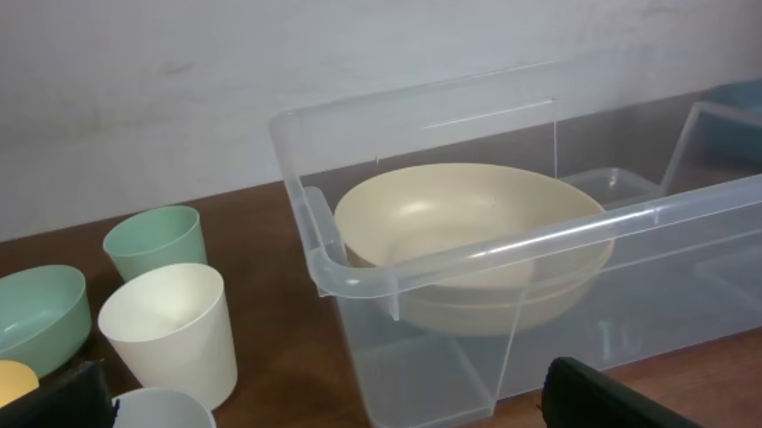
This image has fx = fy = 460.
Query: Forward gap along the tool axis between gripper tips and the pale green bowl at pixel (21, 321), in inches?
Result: 10.3 inches
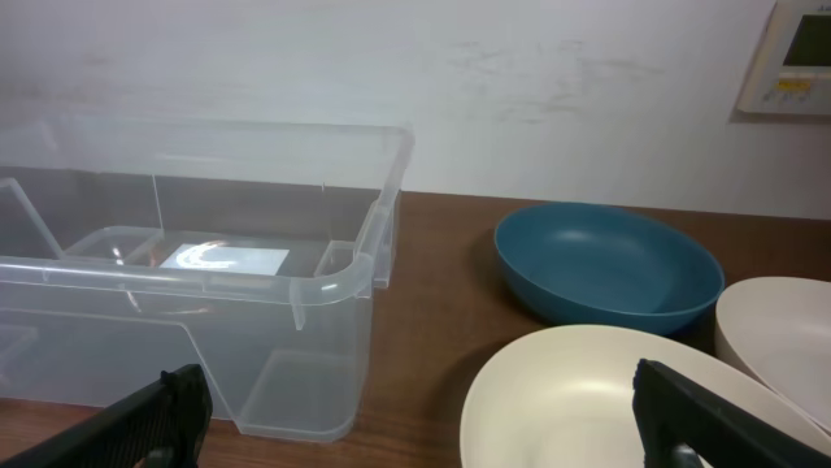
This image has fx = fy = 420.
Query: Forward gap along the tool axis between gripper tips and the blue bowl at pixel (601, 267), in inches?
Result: 12.9 inches
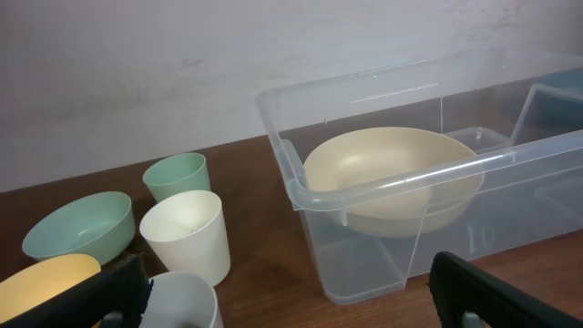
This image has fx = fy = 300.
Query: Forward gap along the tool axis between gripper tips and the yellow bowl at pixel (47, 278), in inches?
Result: 5.8 inches
